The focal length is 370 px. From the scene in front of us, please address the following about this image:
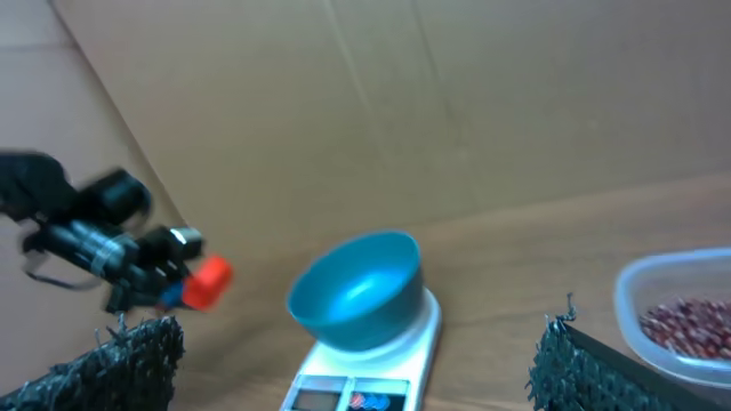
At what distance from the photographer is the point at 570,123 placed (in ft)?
1.783

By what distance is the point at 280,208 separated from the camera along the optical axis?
85.8 cm

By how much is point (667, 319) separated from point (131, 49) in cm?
101.3

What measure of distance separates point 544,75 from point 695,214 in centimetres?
25.6

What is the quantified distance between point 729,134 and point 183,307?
2.357 feet

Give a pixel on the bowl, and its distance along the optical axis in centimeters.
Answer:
[354, 291], 50.8 centimeters

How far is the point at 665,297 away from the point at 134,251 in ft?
1.714

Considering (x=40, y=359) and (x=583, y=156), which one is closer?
(x=583, y=156)

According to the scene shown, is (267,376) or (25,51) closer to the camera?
(267,376)

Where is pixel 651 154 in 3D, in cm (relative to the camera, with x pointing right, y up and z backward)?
(41.1, 7.0, -52.1)

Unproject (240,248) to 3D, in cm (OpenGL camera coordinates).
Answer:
(-32.6, -11.9, -98.8)

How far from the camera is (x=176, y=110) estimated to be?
2.768 feet

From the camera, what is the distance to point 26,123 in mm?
788

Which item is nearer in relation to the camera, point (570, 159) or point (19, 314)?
point (570, 159)

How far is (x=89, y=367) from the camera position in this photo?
65 mm

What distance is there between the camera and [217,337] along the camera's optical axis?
0.640 m

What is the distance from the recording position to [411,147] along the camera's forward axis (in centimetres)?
66.0

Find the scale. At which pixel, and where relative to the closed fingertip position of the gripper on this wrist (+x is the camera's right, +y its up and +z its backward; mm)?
[377,378], offset (16, -148, -292)

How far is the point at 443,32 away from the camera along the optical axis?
1.815ft
